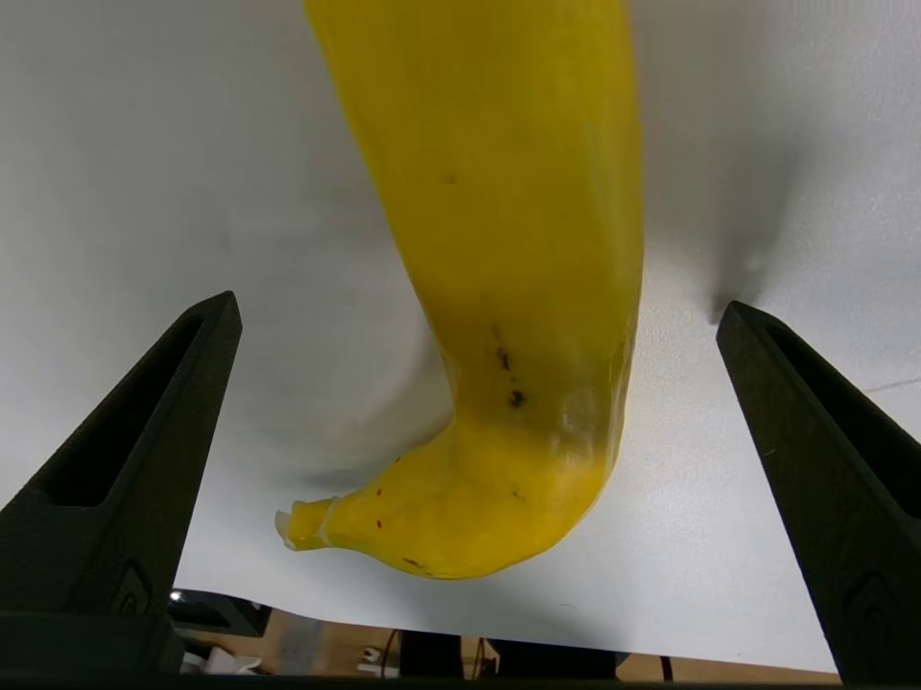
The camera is 10.0 cm above the table.
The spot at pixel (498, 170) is 3.1 cm above the table.
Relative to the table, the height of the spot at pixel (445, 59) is 3.3 cm.
